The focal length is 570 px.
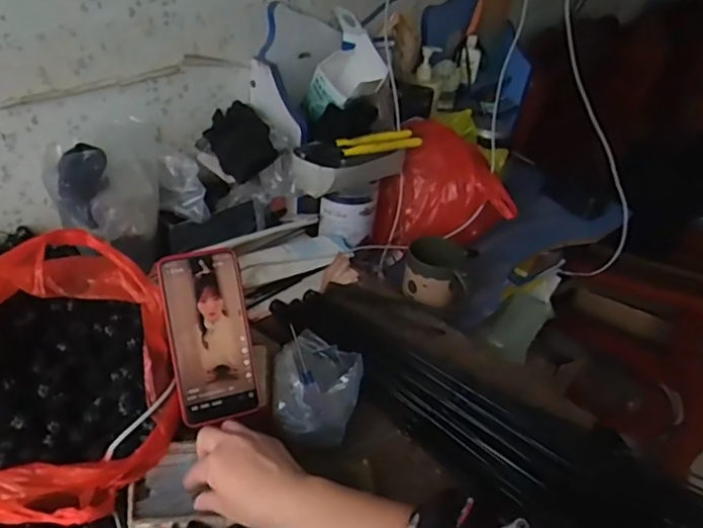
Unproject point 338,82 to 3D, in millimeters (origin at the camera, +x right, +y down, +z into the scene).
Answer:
(-23, -314, 985)

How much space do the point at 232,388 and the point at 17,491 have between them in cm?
19.6

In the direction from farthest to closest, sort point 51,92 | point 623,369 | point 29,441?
point 623,369 > point 51,92 > point 29,441

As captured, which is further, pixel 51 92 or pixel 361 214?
pixel 361 214

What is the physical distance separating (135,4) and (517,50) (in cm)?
91.1

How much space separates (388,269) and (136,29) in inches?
20.61

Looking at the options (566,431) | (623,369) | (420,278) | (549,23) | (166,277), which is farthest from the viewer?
(623,369)

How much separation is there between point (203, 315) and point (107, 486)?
170 mm

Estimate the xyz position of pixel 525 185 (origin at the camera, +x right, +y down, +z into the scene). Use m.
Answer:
(0.369, -0.167, 1.246)

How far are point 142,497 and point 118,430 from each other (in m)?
0.07

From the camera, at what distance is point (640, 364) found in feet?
4.66

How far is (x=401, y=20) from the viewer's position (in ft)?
3.49

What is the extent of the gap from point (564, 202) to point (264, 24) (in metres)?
0.71

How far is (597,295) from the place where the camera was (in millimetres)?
1547

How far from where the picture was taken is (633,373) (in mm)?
1453

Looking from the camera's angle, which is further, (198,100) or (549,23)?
(549,23)

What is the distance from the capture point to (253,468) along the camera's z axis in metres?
0.45

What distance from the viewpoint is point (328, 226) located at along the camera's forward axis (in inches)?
36.70

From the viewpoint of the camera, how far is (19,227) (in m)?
0.75

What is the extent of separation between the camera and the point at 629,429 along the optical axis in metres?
1.59

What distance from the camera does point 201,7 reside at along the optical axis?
803 mm

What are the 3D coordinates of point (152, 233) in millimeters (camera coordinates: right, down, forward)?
(-272, -42, 756)

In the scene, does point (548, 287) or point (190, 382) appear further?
point (548, 287)
